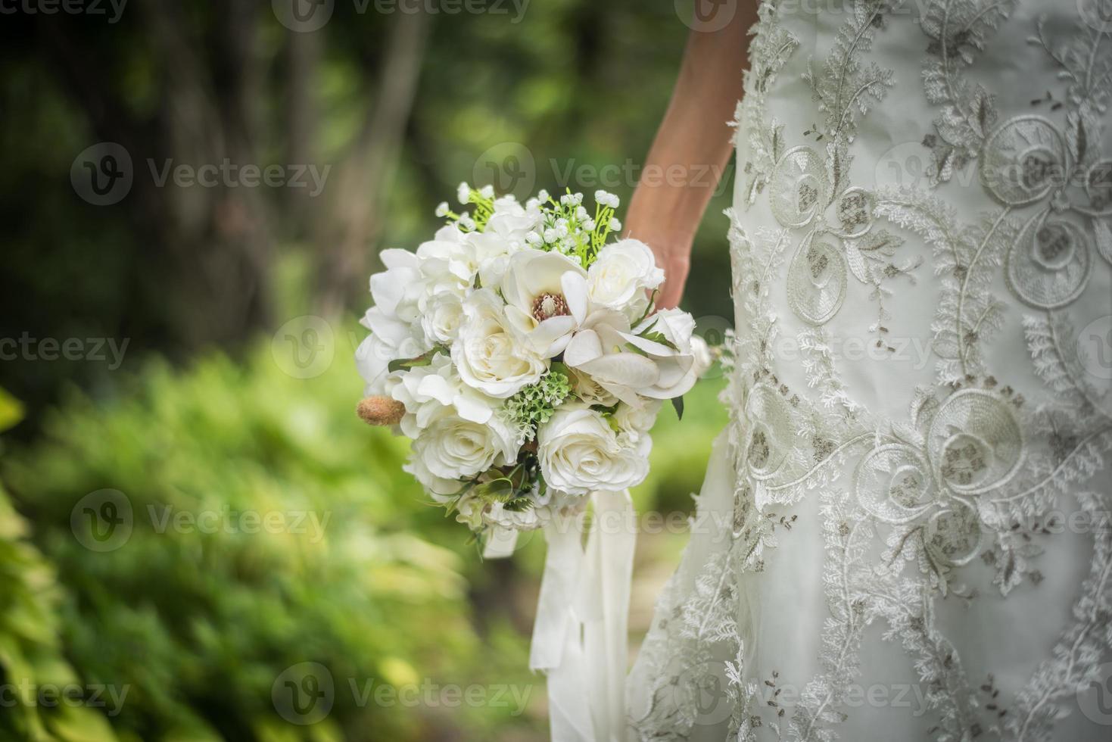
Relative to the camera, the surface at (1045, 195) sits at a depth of 66.5 cm.
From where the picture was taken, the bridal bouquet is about 75.8 cm away.
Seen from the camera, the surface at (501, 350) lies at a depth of 76.1 cm.
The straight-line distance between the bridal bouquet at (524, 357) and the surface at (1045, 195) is 34.0 cm.
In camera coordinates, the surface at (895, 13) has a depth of 70.9 cm.
